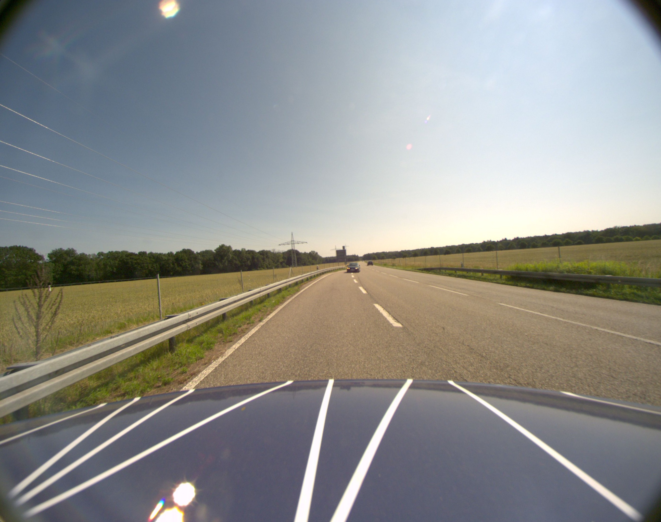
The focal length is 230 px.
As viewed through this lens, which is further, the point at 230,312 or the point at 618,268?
the point at 618,268

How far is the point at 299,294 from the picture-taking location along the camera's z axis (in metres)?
12.6

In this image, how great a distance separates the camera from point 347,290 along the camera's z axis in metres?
13.0

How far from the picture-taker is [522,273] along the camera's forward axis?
13.1 m

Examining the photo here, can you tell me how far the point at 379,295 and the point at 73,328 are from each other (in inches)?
537

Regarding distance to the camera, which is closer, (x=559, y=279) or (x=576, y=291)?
(x=576, y=291)

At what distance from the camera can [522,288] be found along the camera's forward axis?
40.6 feet

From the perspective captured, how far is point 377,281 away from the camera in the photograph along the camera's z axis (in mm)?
18687

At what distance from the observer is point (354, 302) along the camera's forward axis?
30.8 feet

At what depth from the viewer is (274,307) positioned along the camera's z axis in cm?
865

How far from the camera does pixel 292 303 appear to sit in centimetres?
955

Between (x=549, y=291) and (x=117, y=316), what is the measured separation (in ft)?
69.9

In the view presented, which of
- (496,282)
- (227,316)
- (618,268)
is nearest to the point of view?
(227,316)

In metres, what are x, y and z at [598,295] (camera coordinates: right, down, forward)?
(10.23, 1.22, 8.90)

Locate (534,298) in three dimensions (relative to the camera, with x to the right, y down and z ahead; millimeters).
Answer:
(8367, 1433, 9566)

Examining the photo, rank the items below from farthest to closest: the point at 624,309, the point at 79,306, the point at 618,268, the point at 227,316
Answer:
1. the point at 79,306
2. the point at 618,268
3. the point at 624,309
4. the point at 227,316

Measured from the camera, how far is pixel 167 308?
47.4 feet

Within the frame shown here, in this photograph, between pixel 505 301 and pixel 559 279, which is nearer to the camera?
pixel 505 301

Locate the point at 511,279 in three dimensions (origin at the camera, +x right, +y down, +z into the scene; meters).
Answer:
(10.97, 1.00, 14.17)

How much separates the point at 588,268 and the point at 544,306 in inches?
221

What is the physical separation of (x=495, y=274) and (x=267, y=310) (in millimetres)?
15001

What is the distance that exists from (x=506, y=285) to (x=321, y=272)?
19718 millimetres

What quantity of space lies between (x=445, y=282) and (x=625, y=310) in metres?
9.10
